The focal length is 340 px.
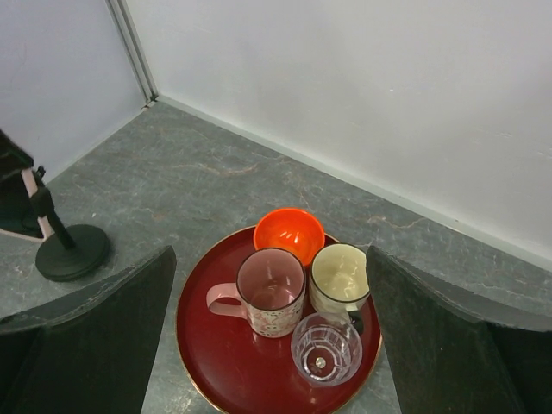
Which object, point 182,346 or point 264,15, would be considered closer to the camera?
point 182,346

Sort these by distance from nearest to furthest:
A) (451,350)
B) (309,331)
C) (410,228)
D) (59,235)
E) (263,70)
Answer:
(451,350), (309,331), (59,235), (410,228), (263,70)

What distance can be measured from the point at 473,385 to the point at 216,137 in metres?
0.74

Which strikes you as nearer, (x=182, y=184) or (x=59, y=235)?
(x=59, y=235)

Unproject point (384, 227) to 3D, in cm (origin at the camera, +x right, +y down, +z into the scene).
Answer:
(19.7, 3.5, 60.5)

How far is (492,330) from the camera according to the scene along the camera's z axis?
6.4 cm

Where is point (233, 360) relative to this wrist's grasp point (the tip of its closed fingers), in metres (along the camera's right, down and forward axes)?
(-0.056, 0.195, 0.326)

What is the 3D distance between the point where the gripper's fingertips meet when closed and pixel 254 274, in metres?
0.33

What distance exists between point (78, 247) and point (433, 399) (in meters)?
0.60

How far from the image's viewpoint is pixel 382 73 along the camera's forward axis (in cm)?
51.4

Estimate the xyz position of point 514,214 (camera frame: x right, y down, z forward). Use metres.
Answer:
(0.396, 0.011, 0.550)

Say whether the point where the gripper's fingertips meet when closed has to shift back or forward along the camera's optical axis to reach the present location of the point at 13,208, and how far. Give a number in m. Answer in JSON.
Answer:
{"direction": "forward", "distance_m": 0.237}

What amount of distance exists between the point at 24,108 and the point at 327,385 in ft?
2.44

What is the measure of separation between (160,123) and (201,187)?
23.7cm

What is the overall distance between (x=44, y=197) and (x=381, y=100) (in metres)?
0.50

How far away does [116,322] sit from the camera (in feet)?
0.31

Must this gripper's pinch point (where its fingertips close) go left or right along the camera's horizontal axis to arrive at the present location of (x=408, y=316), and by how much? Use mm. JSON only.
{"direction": "right", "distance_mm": 43}

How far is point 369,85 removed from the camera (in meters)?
0.54

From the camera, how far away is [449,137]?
1.718ft

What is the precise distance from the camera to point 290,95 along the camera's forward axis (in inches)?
25.48

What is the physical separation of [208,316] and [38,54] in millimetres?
597

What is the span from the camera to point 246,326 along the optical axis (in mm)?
502

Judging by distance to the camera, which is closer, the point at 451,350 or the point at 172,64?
the point at 451,350

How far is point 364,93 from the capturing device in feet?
1.82

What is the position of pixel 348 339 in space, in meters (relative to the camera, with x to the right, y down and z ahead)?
(0.094, 0.168, 0.428)

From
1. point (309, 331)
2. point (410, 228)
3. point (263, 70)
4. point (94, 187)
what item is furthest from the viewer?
point (94, 187)

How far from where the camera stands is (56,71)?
684 millimetres
